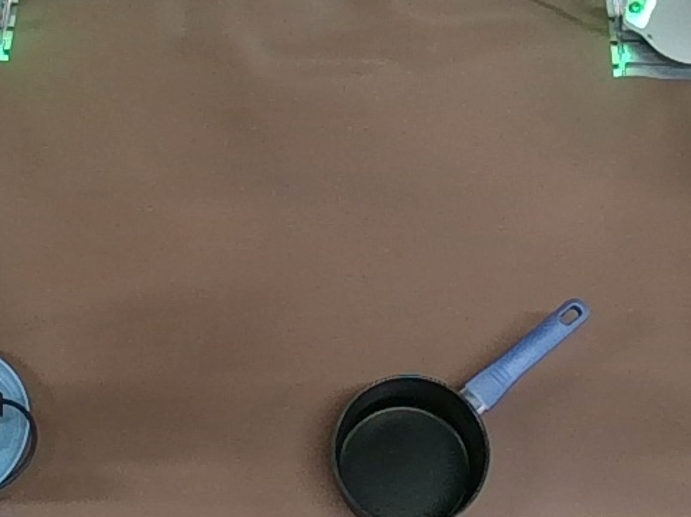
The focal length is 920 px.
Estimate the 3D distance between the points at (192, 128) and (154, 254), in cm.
18.8
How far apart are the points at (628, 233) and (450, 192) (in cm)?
23.0
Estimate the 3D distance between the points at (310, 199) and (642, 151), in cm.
44.0
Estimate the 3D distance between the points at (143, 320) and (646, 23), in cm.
78.4
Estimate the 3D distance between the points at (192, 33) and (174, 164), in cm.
20.1
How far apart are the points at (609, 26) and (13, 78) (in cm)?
82.0
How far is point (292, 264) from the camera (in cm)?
115.2
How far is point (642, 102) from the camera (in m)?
1.227
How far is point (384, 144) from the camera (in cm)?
120.8
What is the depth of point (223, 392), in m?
1.102
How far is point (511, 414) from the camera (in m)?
1.093
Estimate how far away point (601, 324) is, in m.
1.129
